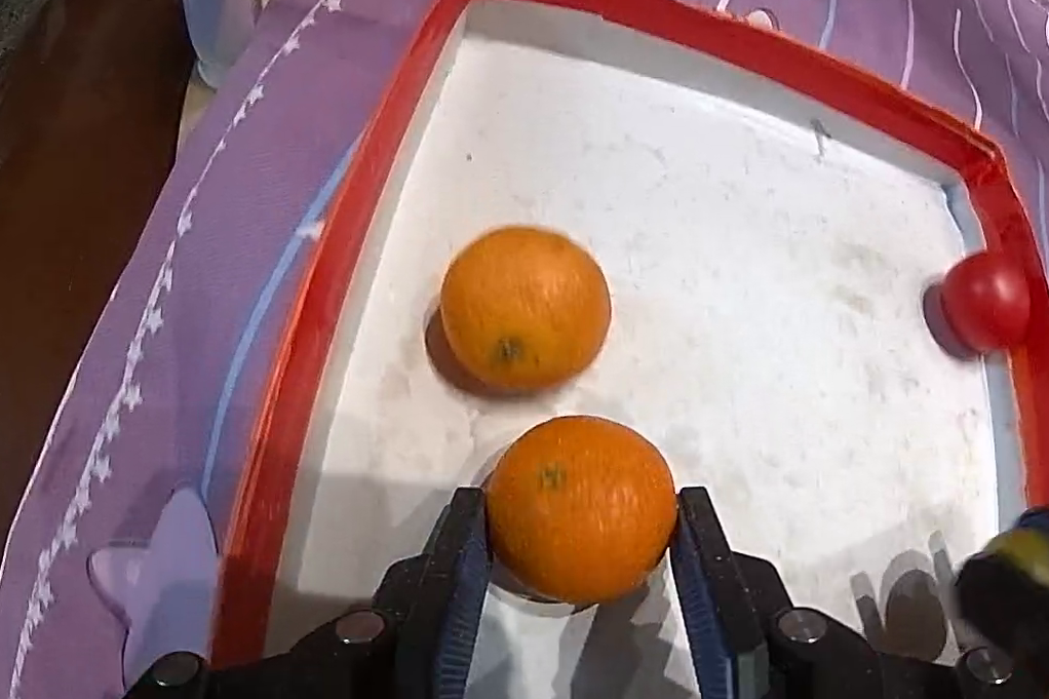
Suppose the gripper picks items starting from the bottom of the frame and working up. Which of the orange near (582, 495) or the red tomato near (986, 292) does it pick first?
The orange
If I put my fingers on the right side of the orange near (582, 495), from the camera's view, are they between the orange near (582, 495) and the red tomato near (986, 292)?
Yes
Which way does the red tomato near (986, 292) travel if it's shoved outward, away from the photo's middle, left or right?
Right
